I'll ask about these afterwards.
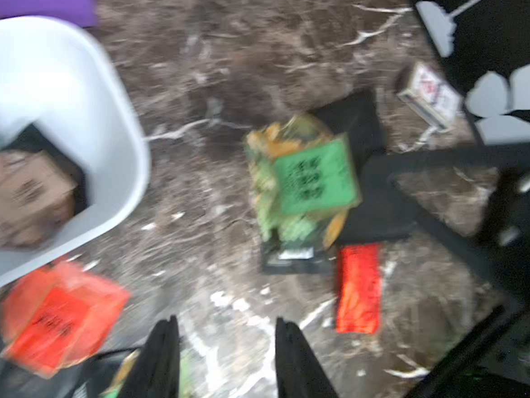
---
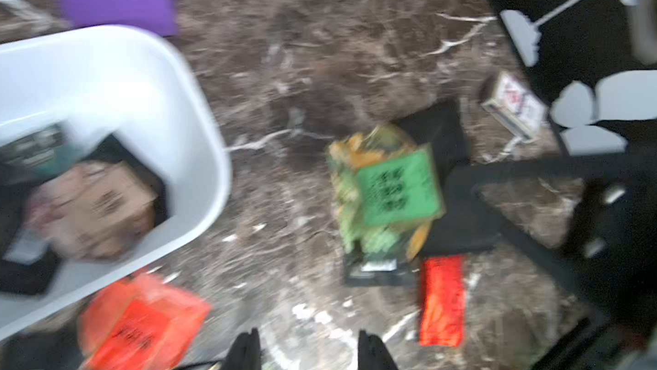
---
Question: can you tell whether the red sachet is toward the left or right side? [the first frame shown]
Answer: Left

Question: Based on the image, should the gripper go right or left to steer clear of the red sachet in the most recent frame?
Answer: Right

